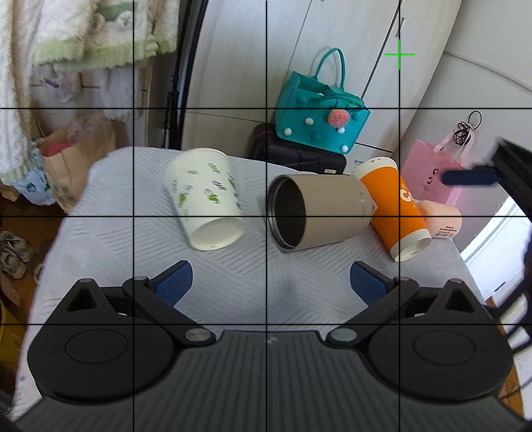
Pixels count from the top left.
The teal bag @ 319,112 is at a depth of 74.4 centimetres.
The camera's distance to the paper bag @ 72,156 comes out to 61.5 centimetres.
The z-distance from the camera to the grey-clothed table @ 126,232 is 21.0 centimetres.
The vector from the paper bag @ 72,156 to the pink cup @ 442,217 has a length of 98.4 centimetres.
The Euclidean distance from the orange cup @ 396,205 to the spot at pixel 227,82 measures 74.6 centimetres.
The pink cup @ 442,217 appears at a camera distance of 33.3 centimetres.
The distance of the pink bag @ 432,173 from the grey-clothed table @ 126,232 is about 105.2 centimetres.
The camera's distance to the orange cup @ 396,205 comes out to 28.9 centimetres.
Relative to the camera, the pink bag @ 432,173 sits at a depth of 85.7 centimetres.
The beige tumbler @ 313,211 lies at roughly 21.6 centimetres from the camera.
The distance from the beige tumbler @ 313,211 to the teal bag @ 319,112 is 61.8 centimetres.
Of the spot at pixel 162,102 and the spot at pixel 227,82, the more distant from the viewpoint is the spot at pixel 162,102.
